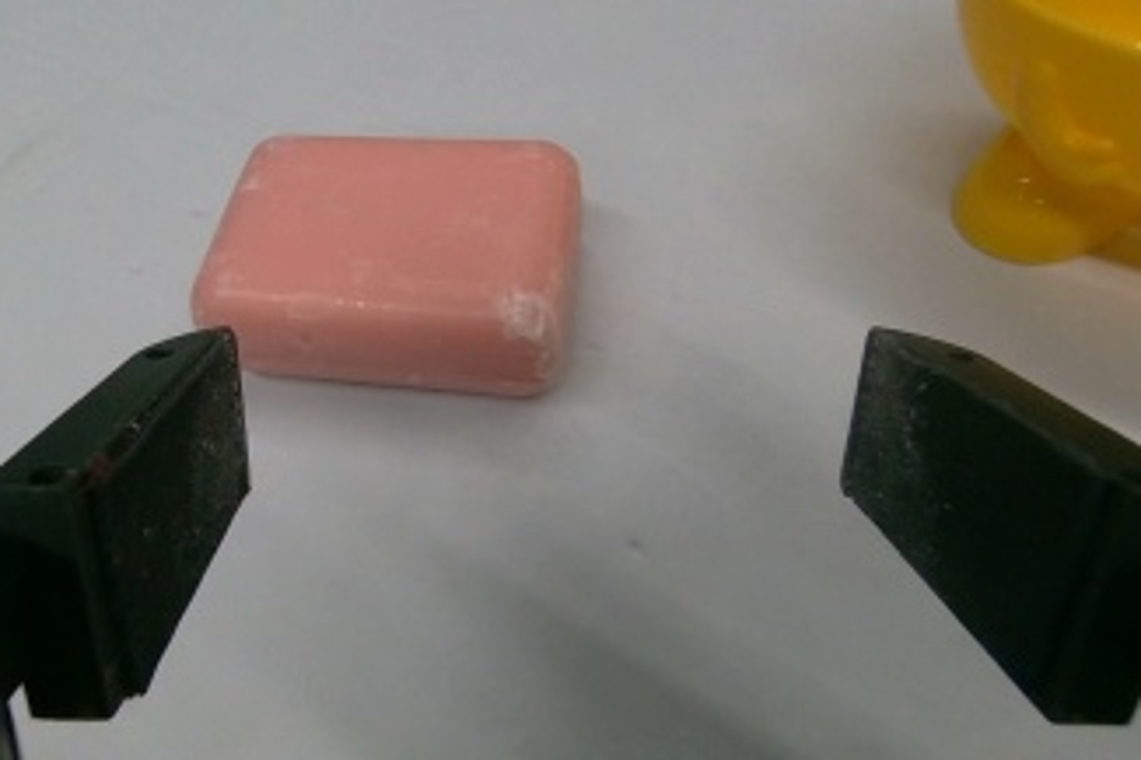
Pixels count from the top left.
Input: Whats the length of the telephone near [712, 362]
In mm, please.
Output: I can't spot any telephone.
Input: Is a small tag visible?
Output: No
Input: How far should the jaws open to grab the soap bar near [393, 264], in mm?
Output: 54 mm
